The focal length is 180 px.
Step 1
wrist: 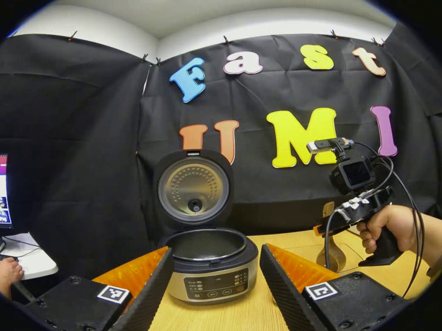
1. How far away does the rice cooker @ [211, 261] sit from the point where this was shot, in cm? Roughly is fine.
26 centimeters
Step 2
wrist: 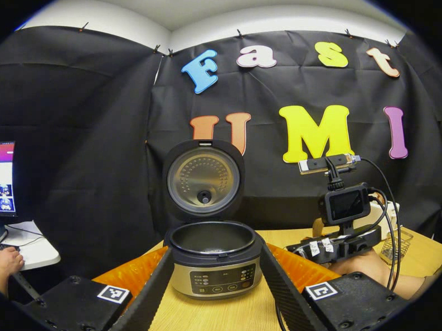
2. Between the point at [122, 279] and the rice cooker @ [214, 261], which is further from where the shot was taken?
the rice cooker @ [214, 261]
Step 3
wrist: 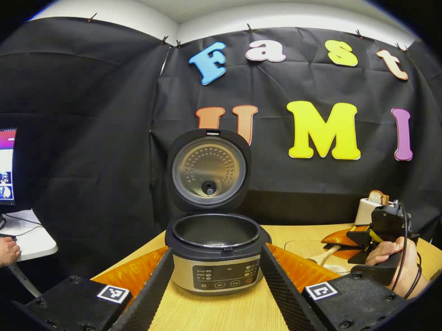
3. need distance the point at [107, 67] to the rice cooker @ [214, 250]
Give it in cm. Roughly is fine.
105 centimeters
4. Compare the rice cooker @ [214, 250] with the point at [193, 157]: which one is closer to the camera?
the rice cooker @ [214, 250]
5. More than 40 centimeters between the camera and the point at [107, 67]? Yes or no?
yes
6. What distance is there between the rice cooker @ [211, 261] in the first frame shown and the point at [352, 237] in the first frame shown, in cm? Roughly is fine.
58 centimeters
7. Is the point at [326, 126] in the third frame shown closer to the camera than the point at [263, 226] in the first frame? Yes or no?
yes
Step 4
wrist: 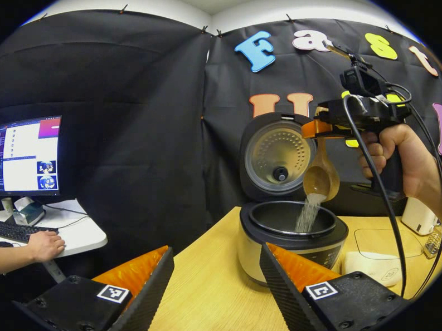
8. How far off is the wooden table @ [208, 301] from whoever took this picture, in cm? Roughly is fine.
22 centimeters
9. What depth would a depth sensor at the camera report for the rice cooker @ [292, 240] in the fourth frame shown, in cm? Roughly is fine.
24 centimeters
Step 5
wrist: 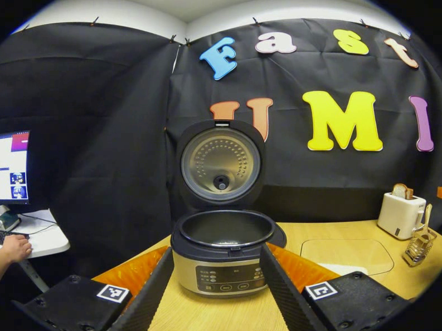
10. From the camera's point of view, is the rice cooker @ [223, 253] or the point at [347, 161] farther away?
the point at [347, 161]
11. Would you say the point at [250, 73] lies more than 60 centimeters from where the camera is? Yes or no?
yes
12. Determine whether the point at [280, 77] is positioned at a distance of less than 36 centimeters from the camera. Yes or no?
no
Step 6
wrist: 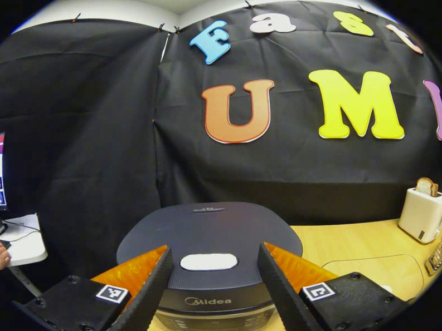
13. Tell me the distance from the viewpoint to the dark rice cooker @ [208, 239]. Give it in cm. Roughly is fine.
17 centimeters
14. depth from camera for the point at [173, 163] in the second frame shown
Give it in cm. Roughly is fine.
42 centimeters
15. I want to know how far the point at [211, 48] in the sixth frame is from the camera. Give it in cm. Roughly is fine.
70 centimeters
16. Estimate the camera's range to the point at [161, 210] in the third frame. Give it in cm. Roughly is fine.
90 centimeters
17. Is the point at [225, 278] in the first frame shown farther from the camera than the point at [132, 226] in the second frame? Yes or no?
no
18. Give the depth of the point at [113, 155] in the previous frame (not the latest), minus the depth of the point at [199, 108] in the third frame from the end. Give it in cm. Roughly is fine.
-18 centimeters
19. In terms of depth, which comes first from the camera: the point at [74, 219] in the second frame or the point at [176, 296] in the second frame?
the point at [176, 296] in the second frame
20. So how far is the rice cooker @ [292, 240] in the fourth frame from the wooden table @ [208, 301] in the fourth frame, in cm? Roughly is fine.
20 centimeters
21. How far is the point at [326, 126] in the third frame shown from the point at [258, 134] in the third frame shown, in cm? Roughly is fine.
30 centimeters
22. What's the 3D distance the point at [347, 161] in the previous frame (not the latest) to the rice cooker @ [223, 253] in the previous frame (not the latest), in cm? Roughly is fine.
61 centimeters
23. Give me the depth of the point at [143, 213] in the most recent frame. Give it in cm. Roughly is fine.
75 centimeters
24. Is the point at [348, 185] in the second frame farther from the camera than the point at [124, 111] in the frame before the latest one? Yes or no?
no
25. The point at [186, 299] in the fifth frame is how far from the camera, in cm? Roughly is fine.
24 centimeters
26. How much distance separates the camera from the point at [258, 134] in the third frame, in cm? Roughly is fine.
76 centimeters
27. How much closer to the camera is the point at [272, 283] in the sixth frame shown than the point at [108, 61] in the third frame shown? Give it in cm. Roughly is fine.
56 centimeters
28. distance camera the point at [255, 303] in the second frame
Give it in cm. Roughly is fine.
25 centimeters
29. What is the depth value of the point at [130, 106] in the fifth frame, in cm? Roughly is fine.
80 centimeters
